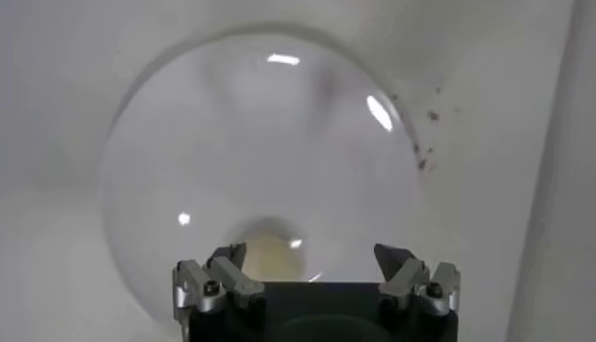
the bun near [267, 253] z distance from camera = 356 millimeters
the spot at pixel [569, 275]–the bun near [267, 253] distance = 348 millimeters
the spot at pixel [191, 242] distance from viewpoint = 344 millimeters
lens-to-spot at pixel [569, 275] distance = 390 millimeters
